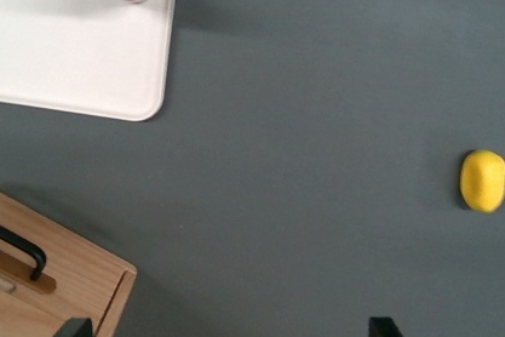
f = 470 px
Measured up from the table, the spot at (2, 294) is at 17.4 centimetres.
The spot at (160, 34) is 0.0 centimetres above the table.
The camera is 58.0 centimetres above the table.
